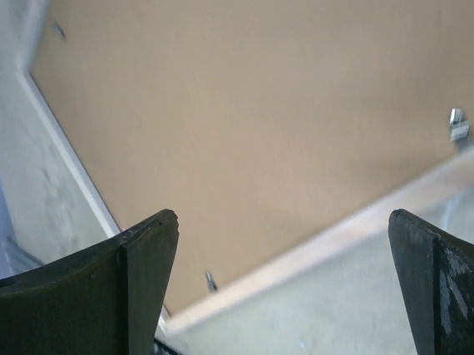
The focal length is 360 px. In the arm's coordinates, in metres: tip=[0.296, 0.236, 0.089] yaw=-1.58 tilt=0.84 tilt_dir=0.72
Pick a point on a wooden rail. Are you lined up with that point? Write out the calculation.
Wooden rail: at (361, 222)
Spot straight below the gripper: (364, 174)
Error right in the picture ≈ 0.000 m
Error up in the picture ≈ -0.030 m
Picture right, in the arm's axes = (cos(yaw), sin(yaw)) = (cos(-1.58), sin(-1.58)) = (-0.009, -1.000)
Picture up, in the arm's axes = (-sin(yaw), cos(yaw)) = (1.000, -0.009)
Move = error right × picture right + error up × picture up = 0.000 × (-0.009, -1.000) + (-0.030) × (1.000, -0.009) = (-0.030, 0.000) m
Target = tip + move = (0.296, 0.236) + (-0.030, 0.000) = (0.266, 0.236) m
Length of the move = √((-0.030)² + 0.000²) = 0.030 m
Lined up (within 0.02 m)? 0.030 ≥ 0.02, so no
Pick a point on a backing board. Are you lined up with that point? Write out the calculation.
Backing board: at (278, 91)
Spot straight below the gripper: (364, 174)
Error right in the picture ≈ -0.059 m
Error up in the picture ≈ 0.044 m
Picture right, in the arm's axes = (cos(yaw), sin(yaw)) = (cos(-1.58), sin(-1.58)) = (-0.009, -1.000)
Picture up, in the arm's axes = (-sin(yaw), cos(yaw)) = (1.000, -0.009)
Move = error right × picture right + error up × picture up = -0.059 × (-0.009, -1.000) + 0.044 × (1.000, -0.009) = (0.045, 0.059) m
Target = tip + move = (0.296, 0.236) + (0.045, 0.059) = (0.341, 0.295) m
Length of the move = √(0.045² + 0.059²) = 0.074 m
Lined up (within 0.02 m)? 0.074 ≥ 0.02, so no
